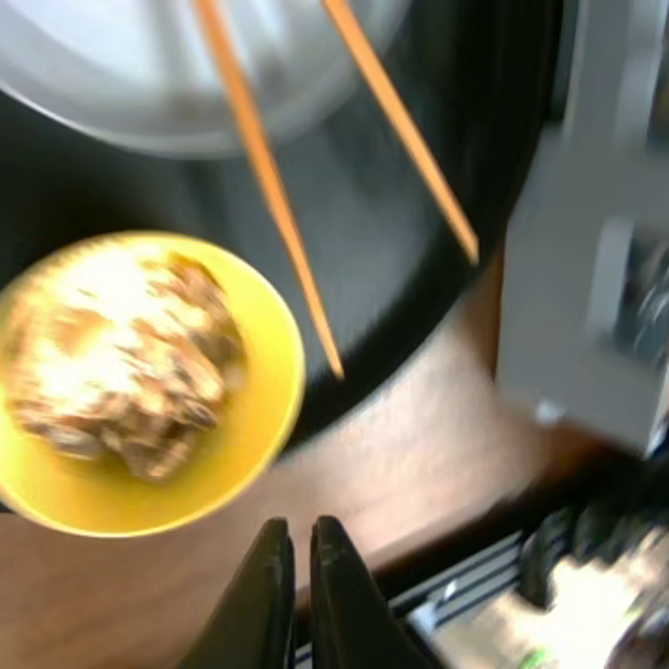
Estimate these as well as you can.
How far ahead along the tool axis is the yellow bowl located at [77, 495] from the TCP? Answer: about 110 mm
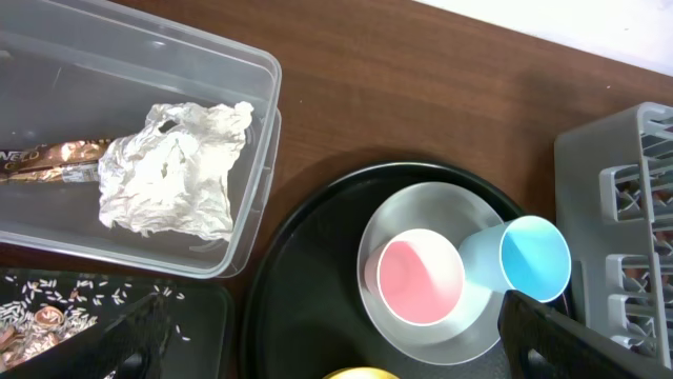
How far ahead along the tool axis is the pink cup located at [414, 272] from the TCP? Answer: about 165 mm
